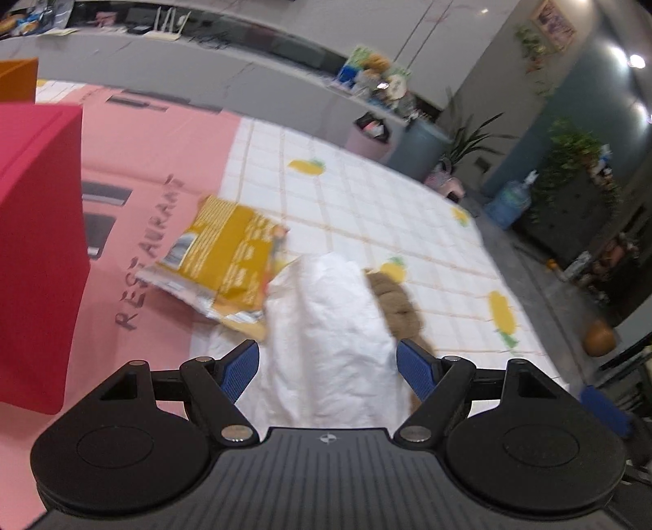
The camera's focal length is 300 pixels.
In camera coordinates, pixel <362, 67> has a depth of 1.46 m.
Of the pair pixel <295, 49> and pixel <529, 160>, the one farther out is pixel <529, 160>.
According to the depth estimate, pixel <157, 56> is 1.05 m from the camera.
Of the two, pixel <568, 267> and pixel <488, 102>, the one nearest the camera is pixel <488, 102>.
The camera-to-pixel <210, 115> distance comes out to 0.38 m.
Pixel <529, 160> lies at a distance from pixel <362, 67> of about 1.65 m.
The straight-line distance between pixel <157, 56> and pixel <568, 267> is 4.13 m.
